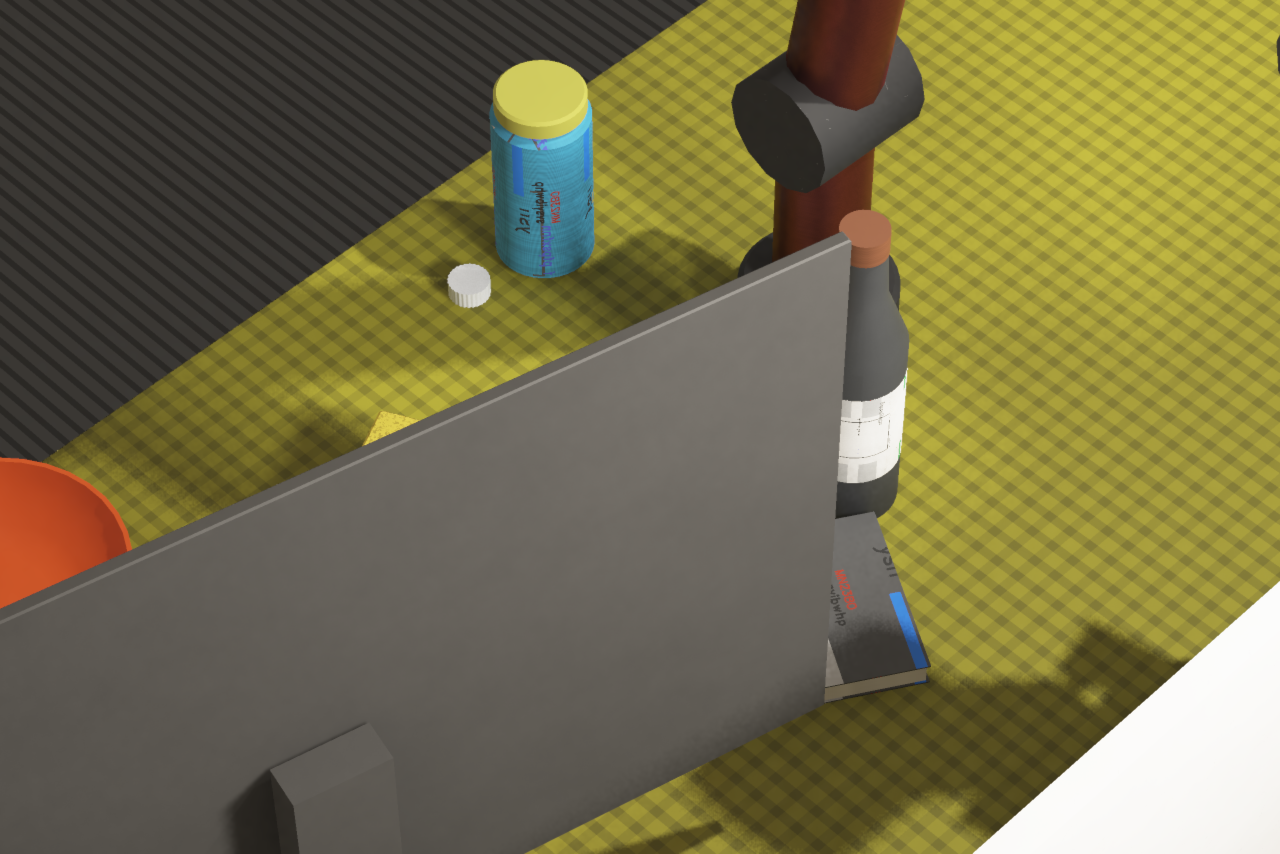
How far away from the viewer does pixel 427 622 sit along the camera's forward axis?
1.783m

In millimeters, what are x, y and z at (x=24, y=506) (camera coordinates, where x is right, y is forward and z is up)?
(-375, 2242, -48)

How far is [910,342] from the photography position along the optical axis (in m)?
2.349

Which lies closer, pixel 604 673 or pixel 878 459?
pixel 604 673

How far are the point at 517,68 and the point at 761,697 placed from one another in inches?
19.83

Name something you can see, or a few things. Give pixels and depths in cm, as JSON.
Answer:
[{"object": "jar", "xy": [542, 169], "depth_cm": 230.3}]

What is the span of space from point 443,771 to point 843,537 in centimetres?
42.5

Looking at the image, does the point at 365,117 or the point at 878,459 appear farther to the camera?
the point at 365,117

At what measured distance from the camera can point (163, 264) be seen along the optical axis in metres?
3.669

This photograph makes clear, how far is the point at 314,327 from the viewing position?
2359 millimetres

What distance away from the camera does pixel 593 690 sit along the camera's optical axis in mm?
1905

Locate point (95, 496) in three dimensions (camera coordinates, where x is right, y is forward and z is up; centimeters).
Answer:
(-32.9, 222.3, -4.2)

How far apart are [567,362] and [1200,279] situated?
78.8 cm

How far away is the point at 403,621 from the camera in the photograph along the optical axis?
1.772 m

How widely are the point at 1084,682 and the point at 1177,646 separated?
6.3 cm

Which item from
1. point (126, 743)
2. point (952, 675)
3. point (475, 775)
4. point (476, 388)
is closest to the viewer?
point (126, 743)

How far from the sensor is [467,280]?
2.369m

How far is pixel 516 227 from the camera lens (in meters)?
2.349
